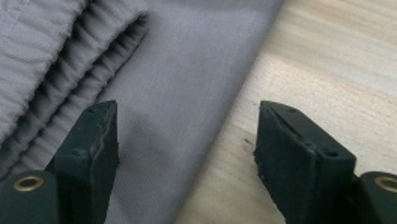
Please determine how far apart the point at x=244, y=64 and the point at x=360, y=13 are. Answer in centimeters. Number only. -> 5.1
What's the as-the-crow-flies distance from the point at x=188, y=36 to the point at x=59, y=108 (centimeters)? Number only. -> 5.4
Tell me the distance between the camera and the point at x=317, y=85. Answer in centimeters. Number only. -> 12.2
